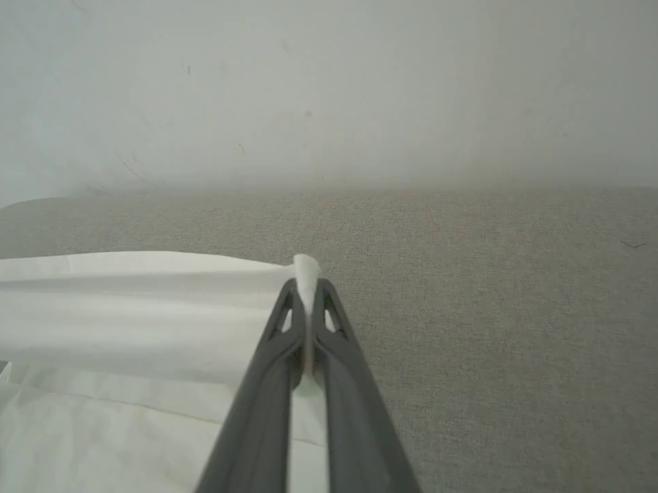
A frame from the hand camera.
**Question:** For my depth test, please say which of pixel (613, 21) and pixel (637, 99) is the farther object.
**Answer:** I think pixel (637, 99).

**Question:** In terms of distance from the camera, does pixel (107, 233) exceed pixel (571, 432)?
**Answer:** Yes

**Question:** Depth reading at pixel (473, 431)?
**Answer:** Maybe 21.8 cm.

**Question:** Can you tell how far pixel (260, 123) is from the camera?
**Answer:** Its depth is about 48.1 cm.

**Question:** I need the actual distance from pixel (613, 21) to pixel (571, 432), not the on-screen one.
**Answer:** About 35.9 cm.

